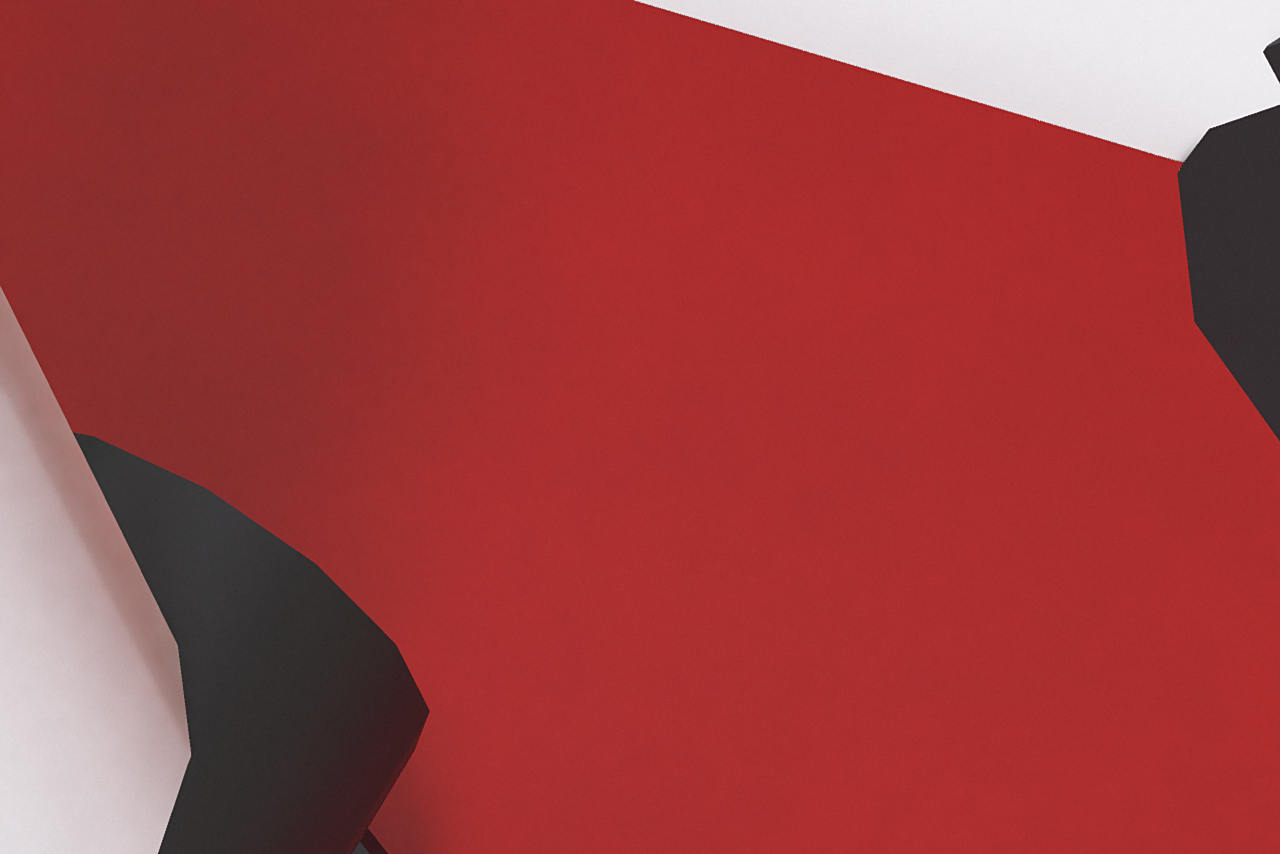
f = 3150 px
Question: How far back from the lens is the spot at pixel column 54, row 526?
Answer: 48.4 centimetres

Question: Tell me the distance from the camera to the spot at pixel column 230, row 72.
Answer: 83.9 centimetres

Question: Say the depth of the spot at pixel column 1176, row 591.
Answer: 76.0 centimetres

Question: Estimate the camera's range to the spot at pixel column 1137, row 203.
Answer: 81.7 centimetres

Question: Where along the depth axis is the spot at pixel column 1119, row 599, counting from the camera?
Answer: 75.9 centimetres

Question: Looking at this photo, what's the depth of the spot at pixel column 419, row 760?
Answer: 73.8 centimetres

